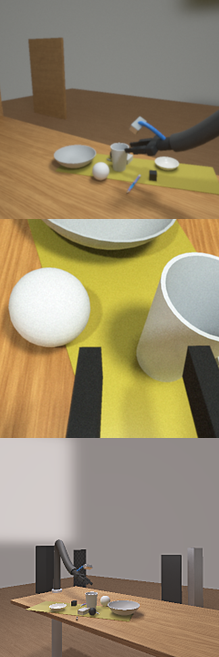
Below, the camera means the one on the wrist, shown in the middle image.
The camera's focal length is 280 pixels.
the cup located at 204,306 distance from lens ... 24.7cm
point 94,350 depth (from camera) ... 10.4cm
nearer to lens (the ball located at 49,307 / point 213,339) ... Point 213,339
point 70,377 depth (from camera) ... 25.3cm
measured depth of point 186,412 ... 25.4cm
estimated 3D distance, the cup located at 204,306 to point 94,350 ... 17.0cm
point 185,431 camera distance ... 24.4cm
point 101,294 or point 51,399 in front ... Point 51,399
